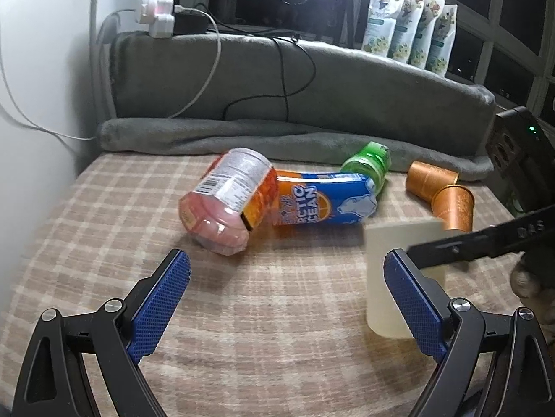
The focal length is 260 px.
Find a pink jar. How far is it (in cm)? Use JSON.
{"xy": [225, 207], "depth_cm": 21.5}
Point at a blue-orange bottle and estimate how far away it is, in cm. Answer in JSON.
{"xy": [322, 199], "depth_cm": 28.3}
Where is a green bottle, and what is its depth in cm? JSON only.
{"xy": [368, 165], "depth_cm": 33.6}
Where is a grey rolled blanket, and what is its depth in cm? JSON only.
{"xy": [292, 140], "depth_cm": 42.3}
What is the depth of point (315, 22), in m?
1.02
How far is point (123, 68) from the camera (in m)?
0.36
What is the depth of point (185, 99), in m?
0.41
